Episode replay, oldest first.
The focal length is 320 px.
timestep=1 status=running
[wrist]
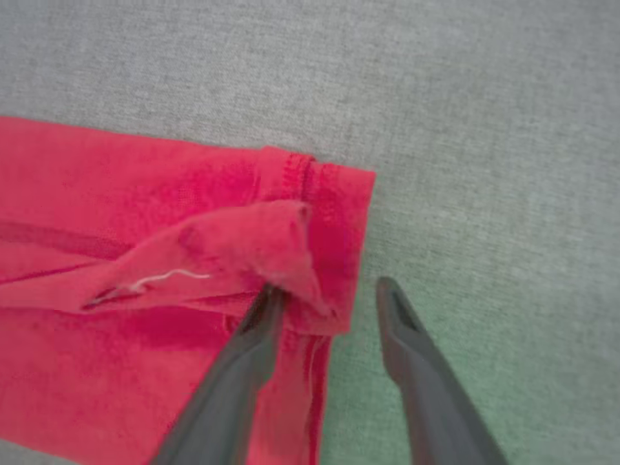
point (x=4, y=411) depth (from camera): 132mm.
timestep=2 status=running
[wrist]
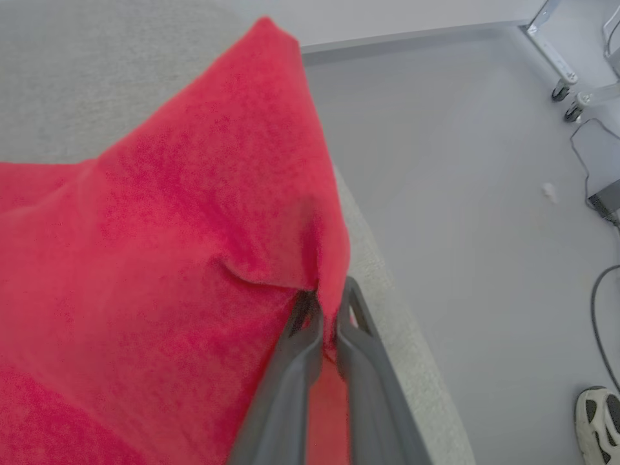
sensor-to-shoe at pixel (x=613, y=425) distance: 467mm.
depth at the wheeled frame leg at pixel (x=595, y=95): 750mm.
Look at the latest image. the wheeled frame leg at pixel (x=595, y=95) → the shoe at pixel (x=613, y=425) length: 748mm.
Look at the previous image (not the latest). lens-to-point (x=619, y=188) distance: 111mm.
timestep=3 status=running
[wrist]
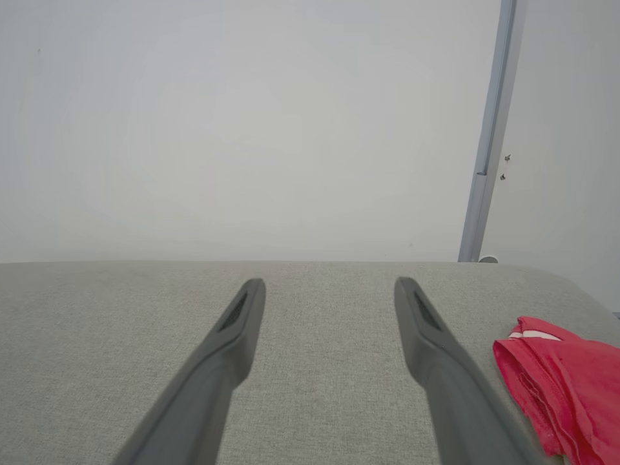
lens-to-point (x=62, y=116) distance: 599mm.
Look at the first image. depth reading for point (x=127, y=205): 129mm.
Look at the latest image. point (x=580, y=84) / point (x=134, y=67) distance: 797mm.
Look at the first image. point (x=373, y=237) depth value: 121mm.
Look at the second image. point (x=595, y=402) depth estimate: 501mm.
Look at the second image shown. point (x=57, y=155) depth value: 209mm.
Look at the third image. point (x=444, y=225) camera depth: 649mm.
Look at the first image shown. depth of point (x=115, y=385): 126mm.
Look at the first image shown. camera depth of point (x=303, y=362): 116mm.
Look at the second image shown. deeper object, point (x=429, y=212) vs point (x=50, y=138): Point (x=429, y=212).
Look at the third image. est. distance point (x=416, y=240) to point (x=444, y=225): 65mm.
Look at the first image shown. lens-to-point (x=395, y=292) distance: 95mm.
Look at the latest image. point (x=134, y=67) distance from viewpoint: 554mm.
